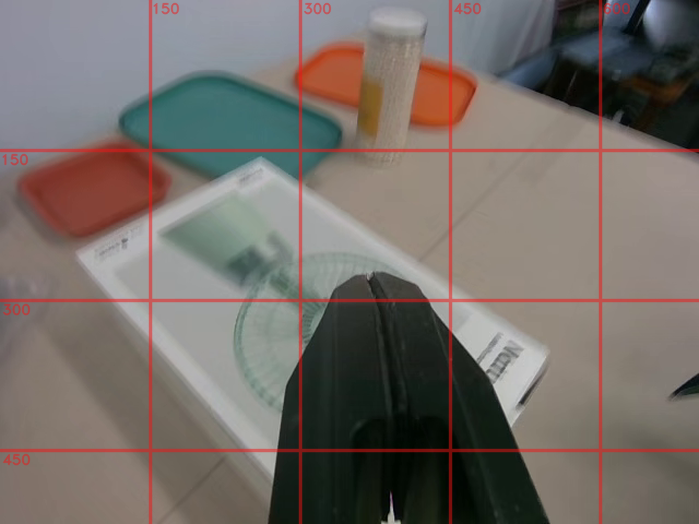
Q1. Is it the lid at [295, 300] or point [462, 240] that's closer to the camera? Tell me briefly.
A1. I'd say the lid at [295, 300].

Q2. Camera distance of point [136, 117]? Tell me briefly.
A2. Its depth is about 513 mm.

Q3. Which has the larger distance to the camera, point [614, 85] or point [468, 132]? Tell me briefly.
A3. Point [614, 85].

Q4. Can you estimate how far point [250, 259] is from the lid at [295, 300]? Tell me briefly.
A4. About 41 mm, straight-line.

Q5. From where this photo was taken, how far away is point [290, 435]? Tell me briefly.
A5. Estimated at 60 mm.

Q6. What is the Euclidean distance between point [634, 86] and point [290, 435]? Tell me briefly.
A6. The distance is about 1223 mm.

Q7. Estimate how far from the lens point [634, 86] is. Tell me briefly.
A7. 991 mm.

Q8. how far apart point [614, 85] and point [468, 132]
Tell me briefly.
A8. 742 mm or so.

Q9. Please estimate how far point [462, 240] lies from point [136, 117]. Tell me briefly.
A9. About 407 mm, straight-line.

